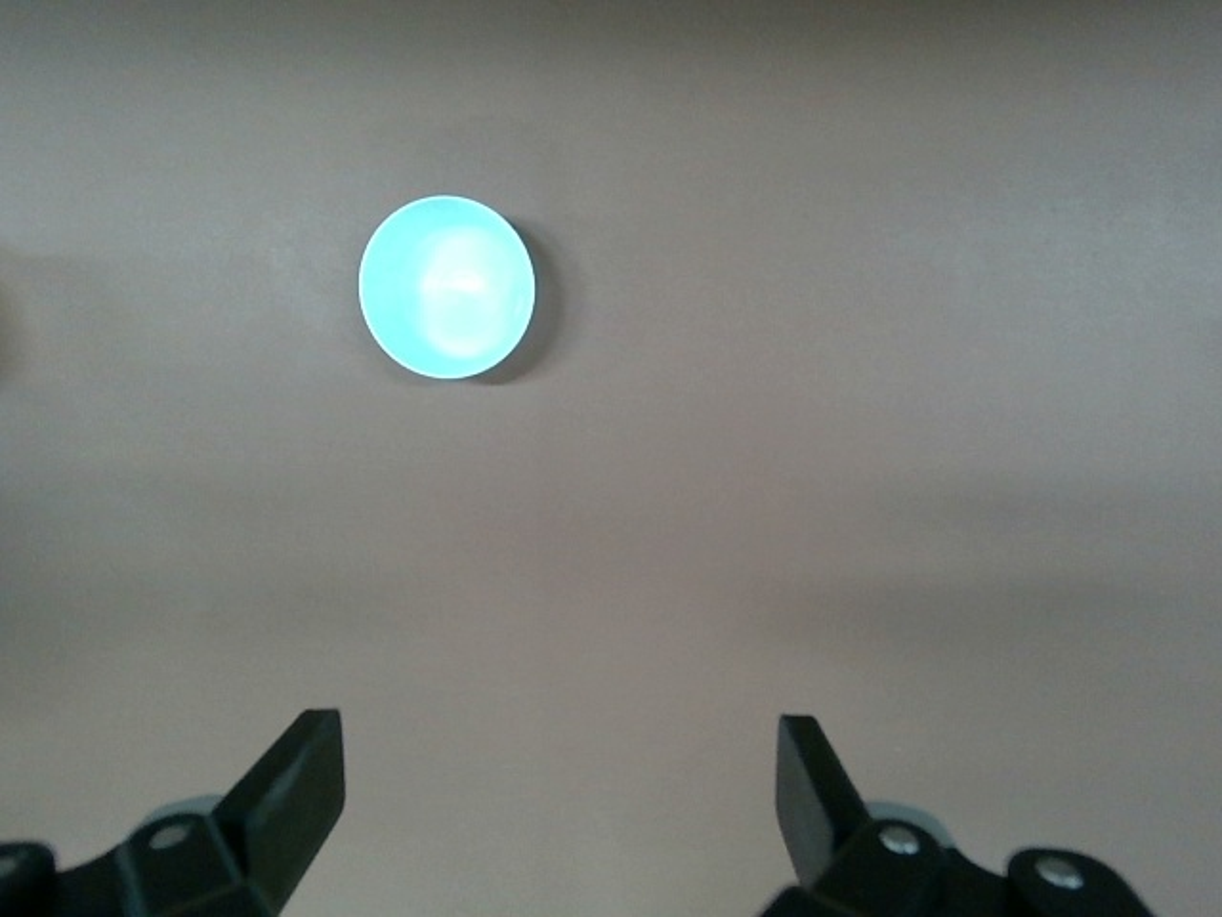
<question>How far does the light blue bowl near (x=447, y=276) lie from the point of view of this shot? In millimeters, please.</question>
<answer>529 mm</answer>
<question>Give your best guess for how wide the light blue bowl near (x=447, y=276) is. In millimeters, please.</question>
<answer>118 mm</answer>
